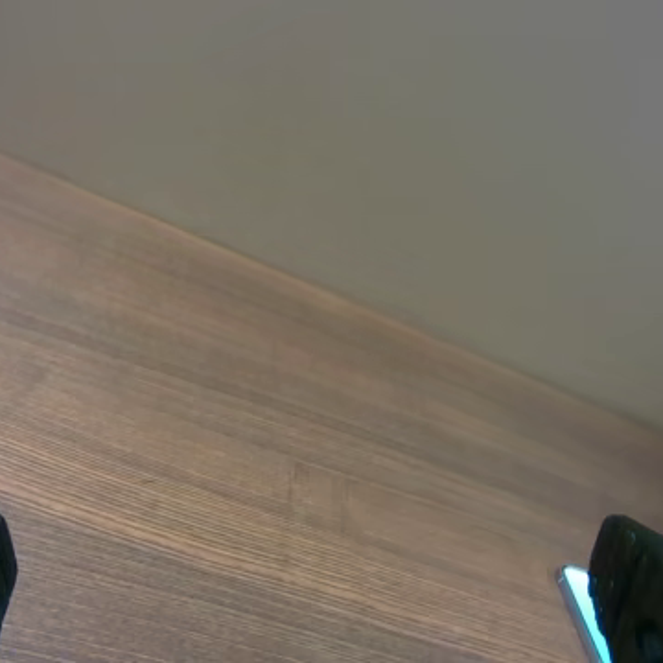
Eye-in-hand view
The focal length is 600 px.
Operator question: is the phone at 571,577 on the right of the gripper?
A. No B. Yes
B

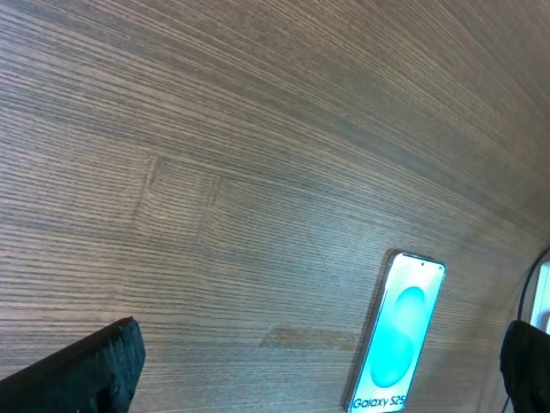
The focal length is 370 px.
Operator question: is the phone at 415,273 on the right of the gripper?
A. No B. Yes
B

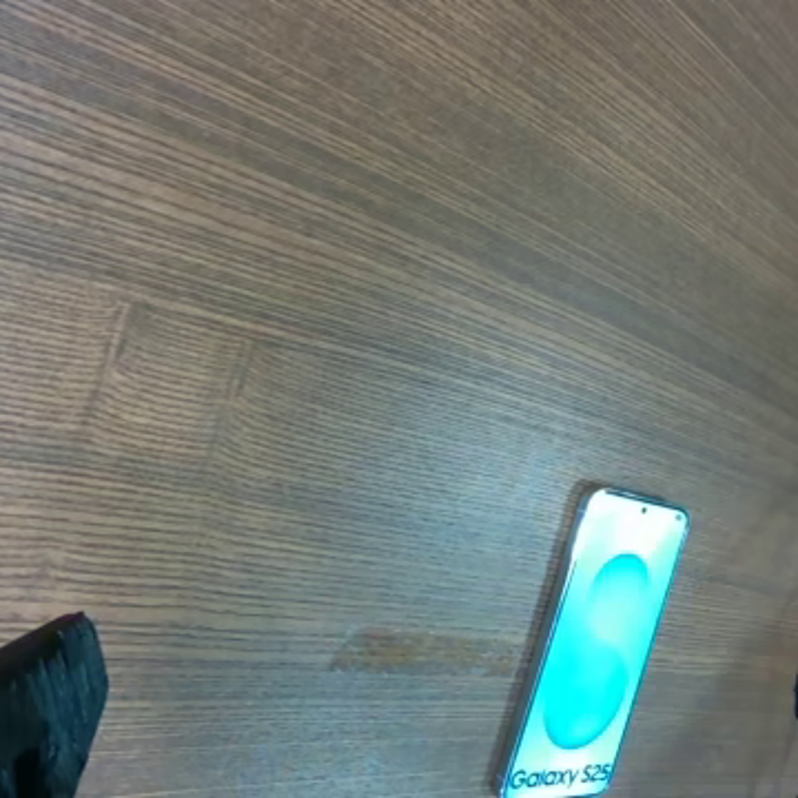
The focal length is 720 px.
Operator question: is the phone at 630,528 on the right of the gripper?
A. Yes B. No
A

